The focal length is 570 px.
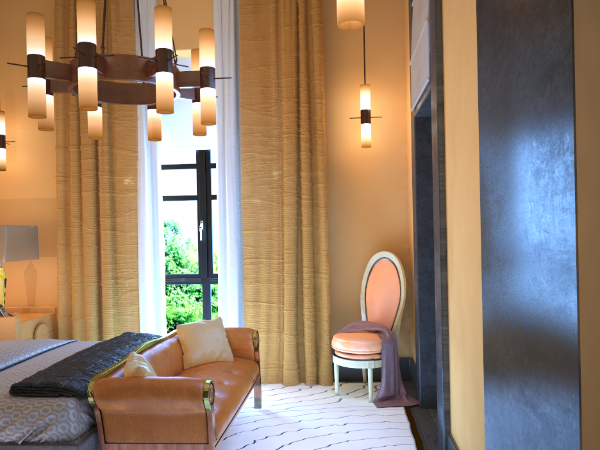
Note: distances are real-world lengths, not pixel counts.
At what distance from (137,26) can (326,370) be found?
3.46 meters

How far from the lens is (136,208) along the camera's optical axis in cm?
507

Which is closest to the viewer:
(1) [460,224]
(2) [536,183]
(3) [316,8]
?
(2) [536,183]

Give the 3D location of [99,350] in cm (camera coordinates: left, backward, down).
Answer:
(125, -353, 78)

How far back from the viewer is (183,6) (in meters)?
5.20

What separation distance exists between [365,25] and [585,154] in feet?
15.1

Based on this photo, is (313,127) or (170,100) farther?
(313,127)

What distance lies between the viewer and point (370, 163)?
5.04 meters

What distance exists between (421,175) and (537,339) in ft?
10.9

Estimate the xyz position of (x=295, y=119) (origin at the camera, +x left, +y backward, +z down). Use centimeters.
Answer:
(4, -489, -90)

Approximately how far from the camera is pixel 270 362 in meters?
4.95

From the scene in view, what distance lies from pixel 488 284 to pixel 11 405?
246 cm

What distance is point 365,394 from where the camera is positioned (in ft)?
14.9

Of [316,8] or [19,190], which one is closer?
[316,8]

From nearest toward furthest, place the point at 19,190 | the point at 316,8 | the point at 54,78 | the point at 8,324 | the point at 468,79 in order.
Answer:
1. the point at 468,79
2. the point at 54,78
3. the point at 8,324
4. the point at 316,8
5. the point at 19,190

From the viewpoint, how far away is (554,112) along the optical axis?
87 centimetres

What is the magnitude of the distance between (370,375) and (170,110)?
8.35 ft

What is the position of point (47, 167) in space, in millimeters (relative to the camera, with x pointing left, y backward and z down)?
(2333, -5293, -530)

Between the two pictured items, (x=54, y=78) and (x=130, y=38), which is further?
(x=130, y=38)

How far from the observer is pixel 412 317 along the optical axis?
16.1 feet

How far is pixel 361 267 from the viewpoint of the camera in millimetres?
5039

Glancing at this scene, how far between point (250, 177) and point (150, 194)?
938 mm

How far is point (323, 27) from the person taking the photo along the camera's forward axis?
16.7 ft
